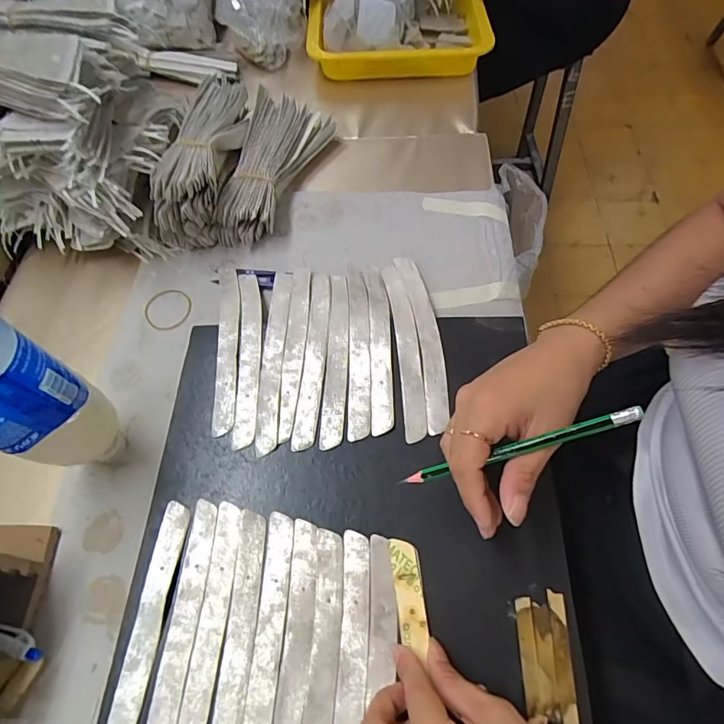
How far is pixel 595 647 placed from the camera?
0.359 metres

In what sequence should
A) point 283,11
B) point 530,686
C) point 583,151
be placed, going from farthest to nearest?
point 583,151, point 283,11, point 530,686

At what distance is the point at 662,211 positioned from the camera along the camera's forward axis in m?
1.457

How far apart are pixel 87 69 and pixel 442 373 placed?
0.410 m

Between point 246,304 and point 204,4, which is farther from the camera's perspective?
point 204,4

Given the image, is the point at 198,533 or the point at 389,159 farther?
the point at 389,159

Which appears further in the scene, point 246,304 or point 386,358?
point 246,304

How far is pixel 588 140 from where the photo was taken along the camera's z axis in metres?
1.609

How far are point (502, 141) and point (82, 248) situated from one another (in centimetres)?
149.8

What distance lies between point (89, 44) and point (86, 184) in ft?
0.380

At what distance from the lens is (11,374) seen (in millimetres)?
252

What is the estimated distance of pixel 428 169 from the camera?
54.6 cm

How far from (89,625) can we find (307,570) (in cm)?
16.6

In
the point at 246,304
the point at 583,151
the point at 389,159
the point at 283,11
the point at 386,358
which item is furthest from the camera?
the point at 583,151

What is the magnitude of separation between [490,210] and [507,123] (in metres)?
1.261

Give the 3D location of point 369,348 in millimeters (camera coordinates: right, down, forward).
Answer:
(6, -12, 398)

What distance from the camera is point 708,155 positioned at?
5.161 ft

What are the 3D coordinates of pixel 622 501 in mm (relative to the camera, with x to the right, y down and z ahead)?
(208, 111, 360)

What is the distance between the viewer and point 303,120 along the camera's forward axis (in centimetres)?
54.2

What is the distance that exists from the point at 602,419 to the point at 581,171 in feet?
5.286

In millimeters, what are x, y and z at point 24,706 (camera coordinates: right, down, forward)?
(-224, 229, 300)

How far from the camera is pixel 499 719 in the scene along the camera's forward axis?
23.4 centimetres

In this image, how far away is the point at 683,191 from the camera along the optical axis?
1496mm
